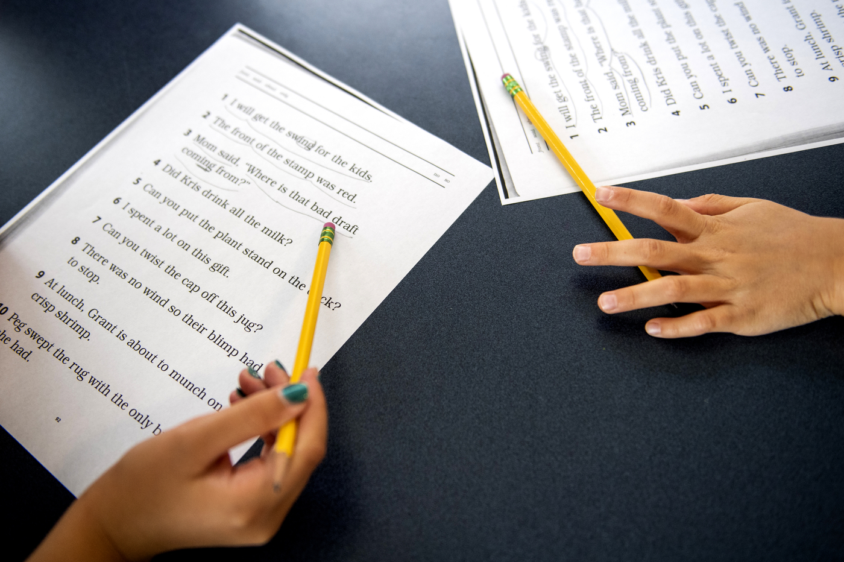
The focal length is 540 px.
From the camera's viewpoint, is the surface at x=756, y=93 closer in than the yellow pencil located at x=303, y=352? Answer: No.
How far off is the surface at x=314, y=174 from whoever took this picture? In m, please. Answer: 0.413
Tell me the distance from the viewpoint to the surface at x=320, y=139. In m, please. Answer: 0.428
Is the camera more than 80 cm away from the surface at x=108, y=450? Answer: No.
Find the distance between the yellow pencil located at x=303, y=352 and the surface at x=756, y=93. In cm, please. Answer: 38.4
